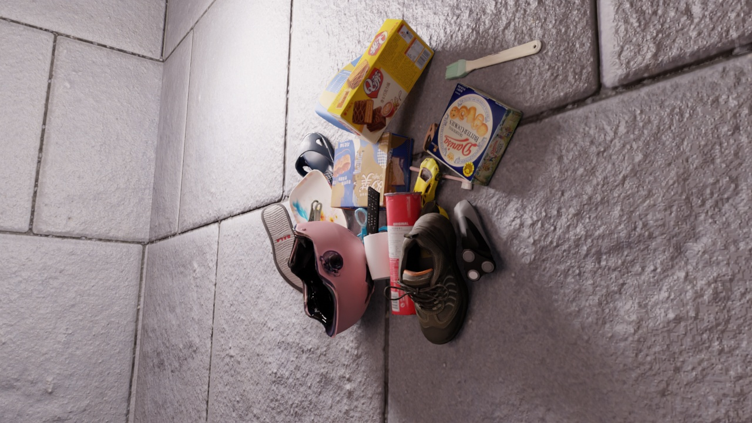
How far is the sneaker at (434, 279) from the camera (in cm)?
91.2
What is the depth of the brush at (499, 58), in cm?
97.6
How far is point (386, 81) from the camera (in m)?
1.06
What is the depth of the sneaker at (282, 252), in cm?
143.0
